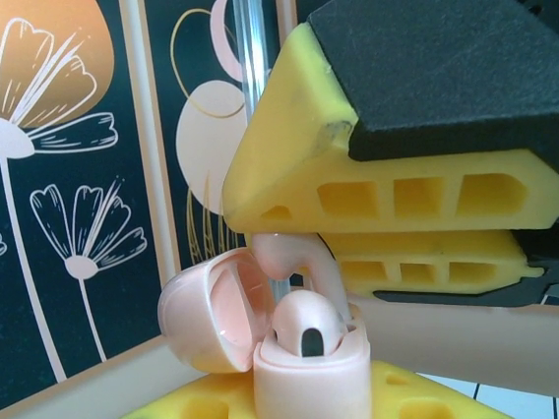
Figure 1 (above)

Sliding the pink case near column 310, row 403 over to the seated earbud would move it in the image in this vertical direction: up.
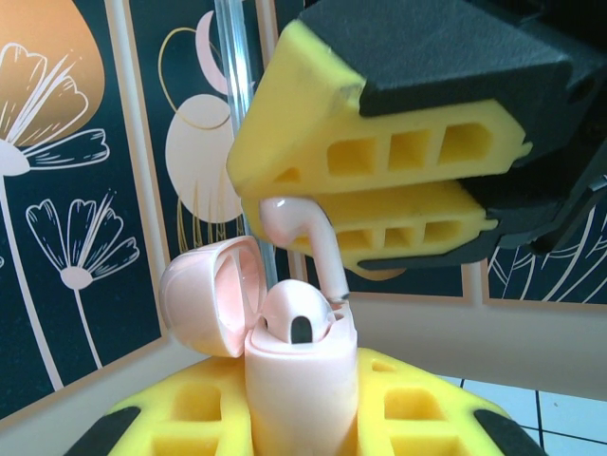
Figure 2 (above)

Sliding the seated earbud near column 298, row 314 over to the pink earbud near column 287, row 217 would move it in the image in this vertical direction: up.
